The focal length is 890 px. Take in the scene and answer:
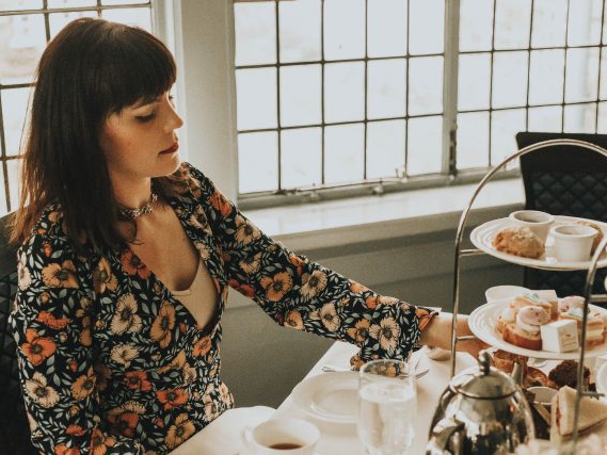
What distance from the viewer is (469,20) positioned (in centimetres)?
309

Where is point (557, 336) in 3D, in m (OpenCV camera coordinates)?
(0.38, 0.16, 1.33)

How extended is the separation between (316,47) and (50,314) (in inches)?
62.7

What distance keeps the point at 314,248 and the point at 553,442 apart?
144cm

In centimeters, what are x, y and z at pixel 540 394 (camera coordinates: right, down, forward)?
(40, 28, 150)

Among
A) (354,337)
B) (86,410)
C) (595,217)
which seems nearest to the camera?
(86,410)

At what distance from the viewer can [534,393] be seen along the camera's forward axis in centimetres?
149

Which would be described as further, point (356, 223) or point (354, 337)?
point (356, 223)

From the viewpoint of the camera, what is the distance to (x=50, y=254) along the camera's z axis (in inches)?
62.4

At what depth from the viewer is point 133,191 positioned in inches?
69.9

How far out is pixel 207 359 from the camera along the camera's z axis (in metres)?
1.85

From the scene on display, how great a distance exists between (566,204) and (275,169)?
3.03 feet

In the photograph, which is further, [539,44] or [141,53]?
[539,44]

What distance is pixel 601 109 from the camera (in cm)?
341

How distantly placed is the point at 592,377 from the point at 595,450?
0.79 metres

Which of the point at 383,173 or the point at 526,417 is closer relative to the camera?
the point at 526,417

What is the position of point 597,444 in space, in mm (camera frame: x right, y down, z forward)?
(301, 222, 903)

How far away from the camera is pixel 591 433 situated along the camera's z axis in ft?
4.37

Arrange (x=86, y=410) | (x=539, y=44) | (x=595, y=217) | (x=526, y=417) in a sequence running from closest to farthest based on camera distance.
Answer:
1. (x=526, y=417)
2. (x=86, y=410)
3. (x=595, y=217)
4. (x=539, y=44)

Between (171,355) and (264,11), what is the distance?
54.1 inches

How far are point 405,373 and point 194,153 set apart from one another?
5.09 feet

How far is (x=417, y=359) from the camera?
71.1 inches

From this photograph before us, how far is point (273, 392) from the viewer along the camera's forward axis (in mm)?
2825
